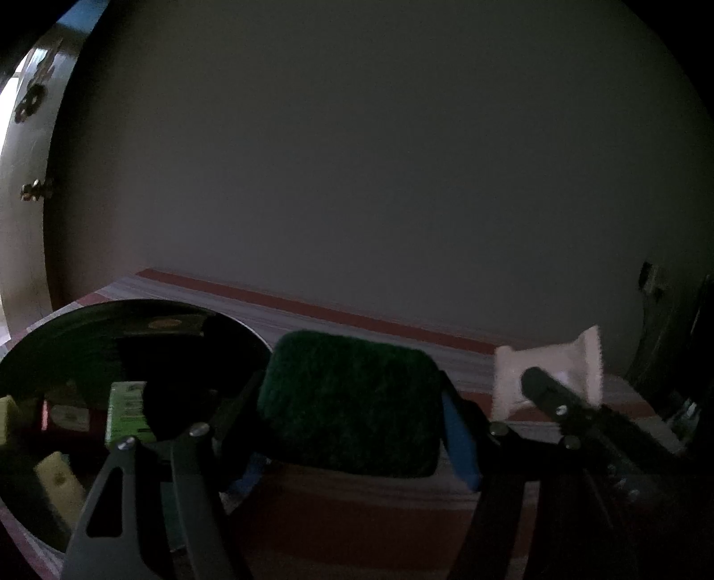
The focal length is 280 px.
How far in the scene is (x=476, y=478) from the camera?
61 millimetres

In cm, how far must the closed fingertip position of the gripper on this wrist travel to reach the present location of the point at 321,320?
29.2

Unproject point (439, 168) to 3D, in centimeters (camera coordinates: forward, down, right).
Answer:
(39.0, -21.6, 13.9)

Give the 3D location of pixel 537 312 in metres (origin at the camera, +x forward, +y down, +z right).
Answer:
(0.458, 0.016, 0.364)

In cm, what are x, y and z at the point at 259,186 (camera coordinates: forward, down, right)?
(42.9, -20.2, -16.1)

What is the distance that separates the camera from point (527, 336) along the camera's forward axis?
1.563ft

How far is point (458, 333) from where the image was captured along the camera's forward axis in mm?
470

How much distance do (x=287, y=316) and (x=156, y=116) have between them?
52.7 centimetres

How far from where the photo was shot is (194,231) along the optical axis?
18.33 inches

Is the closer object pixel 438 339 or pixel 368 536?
pixel 368 536

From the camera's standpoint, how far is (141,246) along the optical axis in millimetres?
484

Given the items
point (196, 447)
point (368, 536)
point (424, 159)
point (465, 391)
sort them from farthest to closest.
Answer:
point (424, 159) → point (465, 391) → point (368, 536) → point (196, 447)

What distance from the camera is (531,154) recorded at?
35.4 cm

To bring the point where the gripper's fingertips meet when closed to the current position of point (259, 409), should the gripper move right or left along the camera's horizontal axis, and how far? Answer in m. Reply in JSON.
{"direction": "left", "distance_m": 0.032}

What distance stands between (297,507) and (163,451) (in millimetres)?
115

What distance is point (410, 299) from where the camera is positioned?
47.5 centimetres

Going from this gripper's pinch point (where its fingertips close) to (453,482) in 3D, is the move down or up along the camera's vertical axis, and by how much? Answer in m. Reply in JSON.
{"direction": "down", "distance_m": 0.104}

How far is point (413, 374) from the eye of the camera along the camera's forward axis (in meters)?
0.10

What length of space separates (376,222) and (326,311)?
166 millimetres

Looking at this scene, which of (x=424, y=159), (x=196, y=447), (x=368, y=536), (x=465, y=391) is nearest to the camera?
(x=196, y=447)

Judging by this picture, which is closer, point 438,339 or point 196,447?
point 196,447

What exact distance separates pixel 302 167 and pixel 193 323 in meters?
0.32

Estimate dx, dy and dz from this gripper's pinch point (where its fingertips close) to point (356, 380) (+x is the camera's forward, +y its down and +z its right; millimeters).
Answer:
(-37, -8, 2)

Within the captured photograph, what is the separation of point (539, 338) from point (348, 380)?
0.55 m

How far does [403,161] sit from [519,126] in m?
0.23

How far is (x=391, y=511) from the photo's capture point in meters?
0.14

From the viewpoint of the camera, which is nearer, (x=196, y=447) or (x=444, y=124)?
(x=196, y=447)
